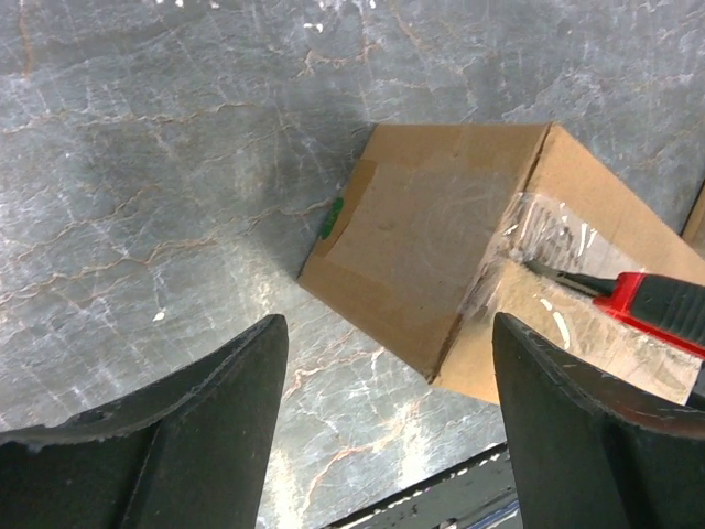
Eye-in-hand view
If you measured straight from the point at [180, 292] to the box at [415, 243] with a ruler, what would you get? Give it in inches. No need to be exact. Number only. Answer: 4
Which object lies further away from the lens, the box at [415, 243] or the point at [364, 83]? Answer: point at [364, 83]
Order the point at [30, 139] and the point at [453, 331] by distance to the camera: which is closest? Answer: point at [453, 331]
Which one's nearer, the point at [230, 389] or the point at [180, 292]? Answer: point at [230, 389]
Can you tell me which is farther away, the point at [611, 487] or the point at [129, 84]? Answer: point at [129, 84]
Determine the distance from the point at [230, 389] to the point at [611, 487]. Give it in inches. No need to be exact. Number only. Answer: 3
